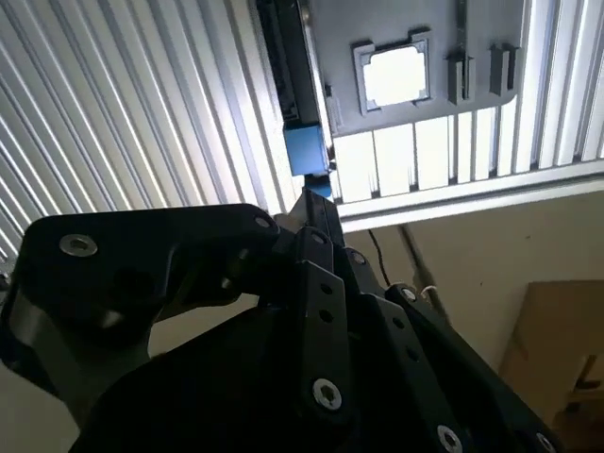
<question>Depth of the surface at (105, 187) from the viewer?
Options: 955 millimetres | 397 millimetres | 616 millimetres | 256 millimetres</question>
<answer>397 millimetres</answer>
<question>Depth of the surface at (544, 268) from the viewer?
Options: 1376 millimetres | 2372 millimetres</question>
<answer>1376 millimetres</answer>
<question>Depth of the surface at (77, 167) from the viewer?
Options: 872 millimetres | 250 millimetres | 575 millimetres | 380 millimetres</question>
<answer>380 millimetres</answer>
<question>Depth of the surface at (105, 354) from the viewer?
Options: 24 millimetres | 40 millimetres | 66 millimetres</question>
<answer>66 millimetres</answer>
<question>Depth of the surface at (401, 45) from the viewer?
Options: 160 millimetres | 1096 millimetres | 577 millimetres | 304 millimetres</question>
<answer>304 millimetres</answer>
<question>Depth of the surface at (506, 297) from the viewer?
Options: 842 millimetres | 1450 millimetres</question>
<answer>1450 millimetres</answer>
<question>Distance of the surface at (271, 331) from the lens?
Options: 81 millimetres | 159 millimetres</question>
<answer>81 millimetres</answer>
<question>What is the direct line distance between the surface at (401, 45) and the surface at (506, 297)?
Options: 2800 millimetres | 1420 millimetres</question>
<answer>1420 millimetres</answer>
